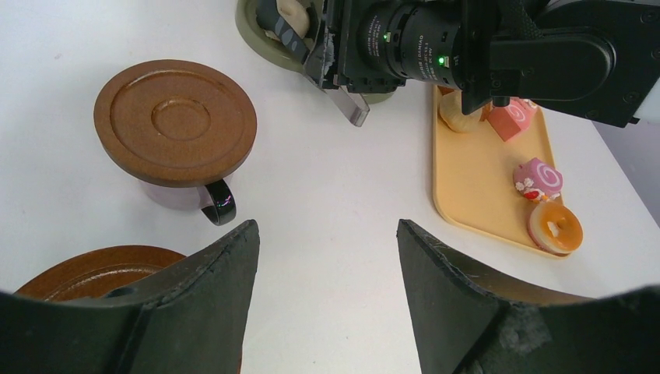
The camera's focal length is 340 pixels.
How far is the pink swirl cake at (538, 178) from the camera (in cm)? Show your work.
True size: about 5.7 cm
Edge pixels: (528, 198), (547, 164)
Size in pixels = sqrt((547 - 528)^2 + (198 - 164)^2) = 39 px
Depth = focal length * true size / size in pixels = 340 * 5.7 / 39 = 49.7 cm
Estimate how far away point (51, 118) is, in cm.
30.7
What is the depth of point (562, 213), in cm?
44.2
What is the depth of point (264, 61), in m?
0.43
